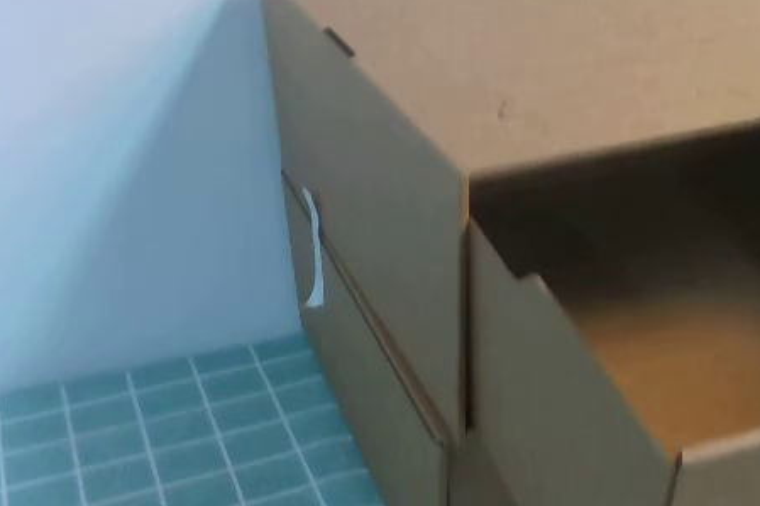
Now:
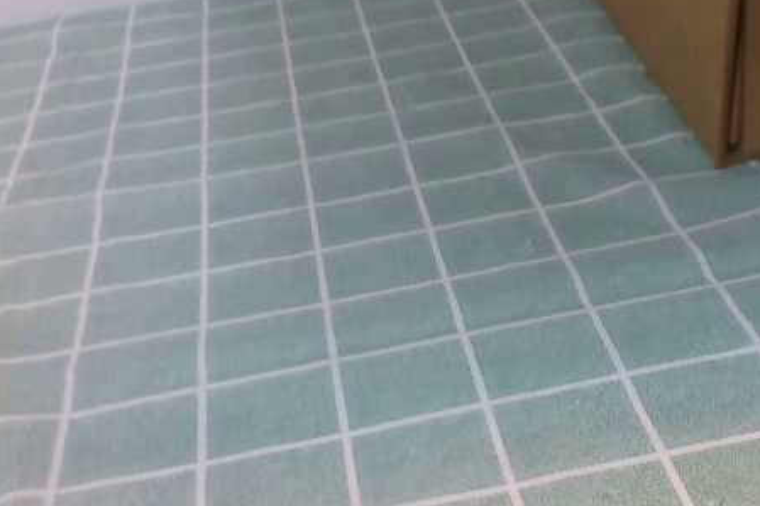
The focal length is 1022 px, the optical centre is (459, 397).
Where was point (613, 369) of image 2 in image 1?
out of view
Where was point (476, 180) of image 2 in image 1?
out of view
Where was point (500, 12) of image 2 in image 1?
[266, 432]
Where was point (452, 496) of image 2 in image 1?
out of view
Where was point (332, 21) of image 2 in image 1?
[119, 438]
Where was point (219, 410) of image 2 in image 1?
out of view
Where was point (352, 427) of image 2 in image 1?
out of view
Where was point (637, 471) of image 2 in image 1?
out of view
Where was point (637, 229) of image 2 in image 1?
out of view
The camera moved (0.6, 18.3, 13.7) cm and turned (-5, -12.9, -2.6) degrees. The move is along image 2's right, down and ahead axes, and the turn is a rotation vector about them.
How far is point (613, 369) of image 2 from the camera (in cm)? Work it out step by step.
In image 1: out of view, so can't triangulate
Depth by eye ≈ 34.3 cm
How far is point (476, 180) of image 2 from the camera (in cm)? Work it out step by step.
In image 1: out of view, so can't triangulate
Depth by eye ≈ 45.2 cm
